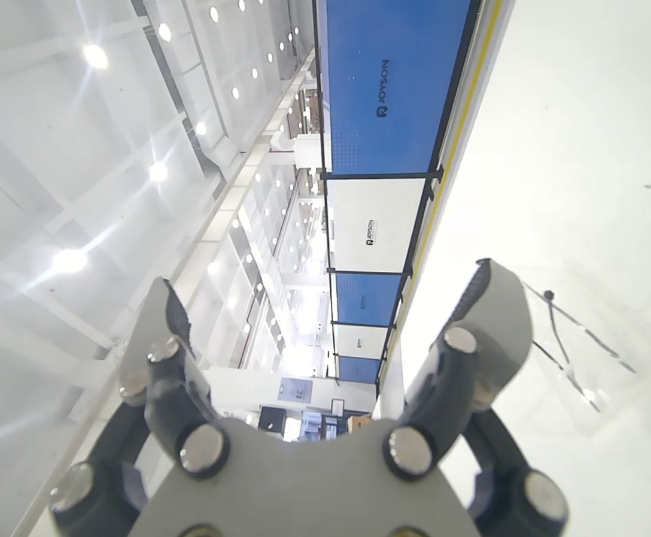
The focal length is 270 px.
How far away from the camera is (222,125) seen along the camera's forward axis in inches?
173.54

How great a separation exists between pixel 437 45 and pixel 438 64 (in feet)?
0.344

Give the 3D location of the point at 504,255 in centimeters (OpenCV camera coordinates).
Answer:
(21.1, -1.6, 30.7)

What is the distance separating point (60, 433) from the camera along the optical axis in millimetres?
2961

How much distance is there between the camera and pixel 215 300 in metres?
4.526

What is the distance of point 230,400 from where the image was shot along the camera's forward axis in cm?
444.4

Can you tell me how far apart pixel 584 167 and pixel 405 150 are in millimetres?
2010

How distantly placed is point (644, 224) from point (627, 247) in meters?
0.017

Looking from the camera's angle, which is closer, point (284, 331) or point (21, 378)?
point (21, 378)

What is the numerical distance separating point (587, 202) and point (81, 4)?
4192 millimetres

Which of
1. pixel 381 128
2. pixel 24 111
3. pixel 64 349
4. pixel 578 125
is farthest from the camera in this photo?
pixel 64 349

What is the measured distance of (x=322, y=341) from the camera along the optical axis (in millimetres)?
5997

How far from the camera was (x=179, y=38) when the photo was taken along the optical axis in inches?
136.82

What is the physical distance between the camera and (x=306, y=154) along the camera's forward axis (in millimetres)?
4973

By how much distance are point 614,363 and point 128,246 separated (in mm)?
4079

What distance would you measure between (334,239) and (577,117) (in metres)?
2.938

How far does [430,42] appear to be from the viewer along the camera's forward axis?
129.0 cm

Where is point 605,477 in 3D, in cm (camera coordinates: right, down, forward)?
(18.9, 14.0, 17.9)

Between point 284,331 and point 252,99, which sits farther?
point 284,331

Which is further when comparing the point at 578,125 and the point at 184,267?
the point at 184,267

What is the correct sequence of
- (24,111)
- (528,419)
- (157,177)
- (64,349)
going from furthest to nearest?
(157,177) → (64,349) → (24,111) → (528,419)

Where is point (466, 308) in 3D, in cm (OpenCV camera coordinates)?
(4.5, 1.2, 8.5)

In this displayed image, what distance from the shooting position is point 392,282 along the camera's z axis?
140.41 inches
